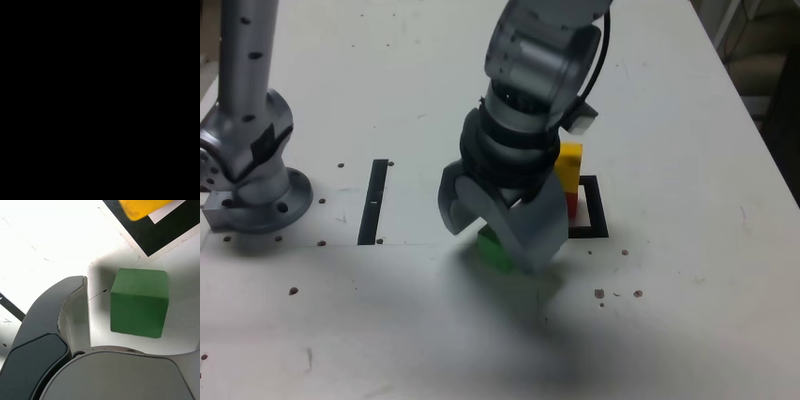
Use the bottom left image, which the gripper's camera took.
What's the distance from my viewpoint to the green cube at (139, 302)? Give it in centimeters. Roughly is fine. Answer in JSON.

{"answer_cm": 12}

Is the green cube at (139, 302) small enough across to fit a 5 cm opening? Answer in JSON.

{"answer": true}

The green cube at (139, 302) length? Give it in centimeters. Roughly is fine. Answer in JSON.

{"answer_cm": 5}

